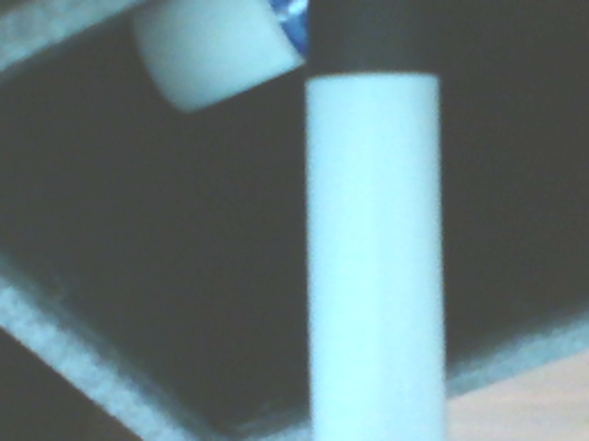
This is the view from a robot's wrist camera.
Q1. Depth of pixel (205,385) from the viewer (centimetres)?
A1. about 17 centimetres

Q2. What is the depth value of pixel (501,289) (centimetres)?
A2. about 17 centimetres

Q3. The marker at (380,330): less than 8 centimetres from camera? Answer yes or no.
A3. no

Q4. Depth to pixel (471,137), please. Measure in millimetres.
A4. about 202 millimetres

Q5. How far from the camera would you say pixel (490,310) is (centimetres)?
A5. about 17 centimetres

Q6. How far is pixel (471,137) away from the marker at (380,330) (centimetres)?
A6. about 8 centimetres

